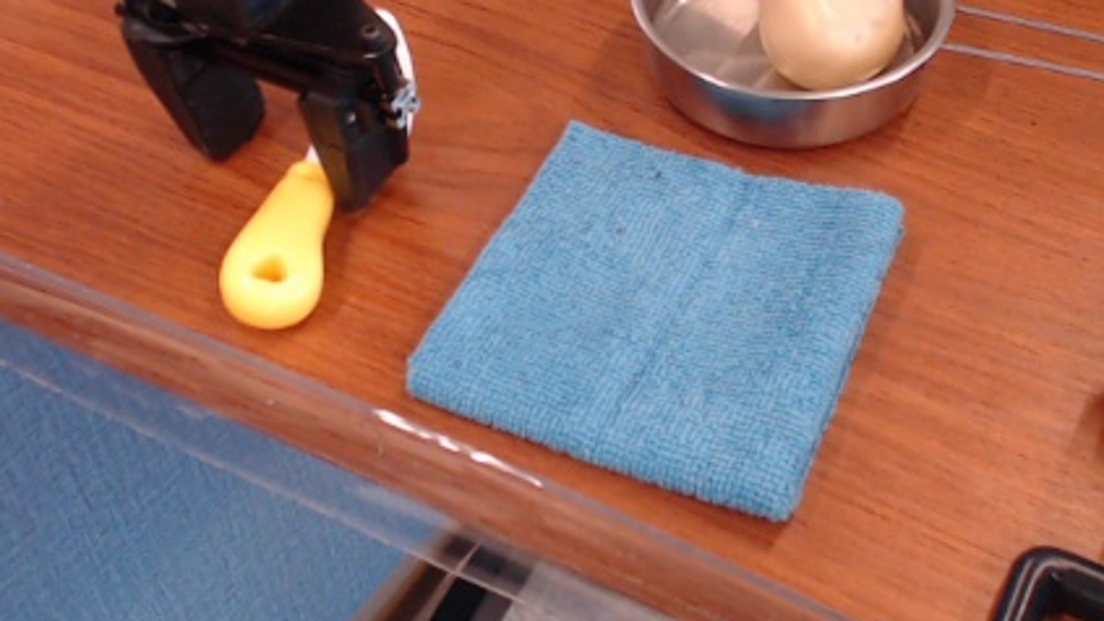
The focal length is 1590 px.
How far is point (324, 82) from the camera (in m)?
0.423
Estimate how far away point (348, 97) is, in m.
0.419
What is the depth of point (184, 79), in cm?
45.8
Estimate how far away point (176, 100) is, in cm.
46.1
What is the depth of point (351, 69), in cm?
42.0
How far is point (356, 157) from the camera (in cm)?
43.2
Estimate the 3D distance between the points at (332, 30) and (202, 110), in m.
0.075
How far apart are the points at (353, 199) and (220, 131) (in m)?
0.057
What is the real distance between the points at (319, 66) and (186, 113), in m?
0.057
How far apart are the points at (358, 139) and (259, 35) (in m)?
0.038
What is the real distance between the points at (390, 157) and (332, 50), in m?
0.057
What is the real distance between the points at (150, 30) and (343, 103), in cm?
7.1
